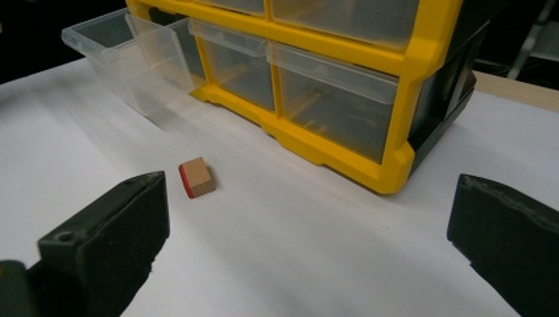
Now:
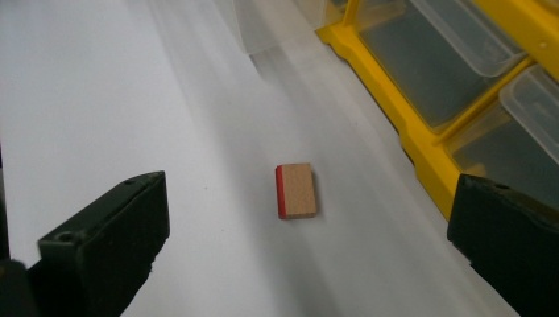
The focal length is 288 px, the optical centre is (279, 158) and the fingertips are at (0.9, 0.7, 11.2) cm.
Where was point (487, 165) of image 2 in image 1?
[316, 119]
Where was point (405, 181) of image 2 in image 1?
[276, 151]
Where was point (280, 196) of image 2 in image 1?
[185, 182]
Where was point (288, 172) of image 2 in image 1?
[187, 166]
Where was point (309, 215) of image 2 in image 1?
[210, 188]
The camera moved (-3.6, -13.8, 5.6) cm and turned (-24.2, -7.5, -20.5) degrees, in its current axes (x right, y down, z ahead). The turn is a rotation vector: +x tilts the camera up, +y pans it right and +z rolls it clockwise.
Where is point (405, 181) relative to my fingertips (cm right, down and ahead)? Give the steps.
In image 1: (276, 151)
Lens distortion: small
Without the rotation = (276, 151) rotated by (24.2, 7.5, 20.5) degrees = (342, 29)
Shift in y = 29 - 181 = -152 px
Pixels from centre = 29 - 158 = -129 px
Depth = (focal length * move down - pixels from centre * move ahead) / shift = (288 * (-13.8) - (-129) * 5.6) / (-152) = (-3974.4 - (-722.4)) / (-152) = -3252 / (-152) = 21.4 cm
Right of the camera = (x - centre x) * depth / focal length = (405 - 279) * 21.4 / 288 = 9.4 cm
Down from the camera = (y - centre y) * depth / focal length = (181 - 158) * 21.4 / 288 = 1.7 cm
From the fingertips = (right, down, depth) - fingertips = (9.4, 1.7, 21.4) - (0.9, 0.7, 11.2) = (8.5, 1.0, 10.2) cm
Would closing now pinch that exact spot? no
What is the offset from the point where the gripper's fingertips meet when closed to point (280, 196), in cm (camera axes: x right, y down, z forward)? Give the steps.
In image 1: (185, 182)
Lens distortion: small
Without the rotation = (185, 182) rotated by (24.2, 7.5, 20.5) degrees = (239, 30)
Shift in y = 30 - 196 = -166 px
Pixels from centre = 30 - 158 = -128 px
Depth = (focal length * move down - pixels from centre * move ahead) / shift = (288 * (-13.8) - (-128) * 5.6) / (-166) = (-3974.4 - (-716.8)) / (-166) = -3257.6 / (-166) = 19.6 cm
Right of the camera = (x - centre x) * depth / focal length = (280 - 279) * 19.6 / 288 = 0.1 cm
Down from the camera = (y - centre y) * depth / focal length = (196 - 158) * 19.6 / 288 = 2.6 cm
From the fingertips = (right, down, depth) - fingertips = (0.1, 2.6, 19.6) - (0.9, 0.7, 11.2) = (-0.8, 1.9, 8.4) cm
Would closing now pinch that exact spot? no
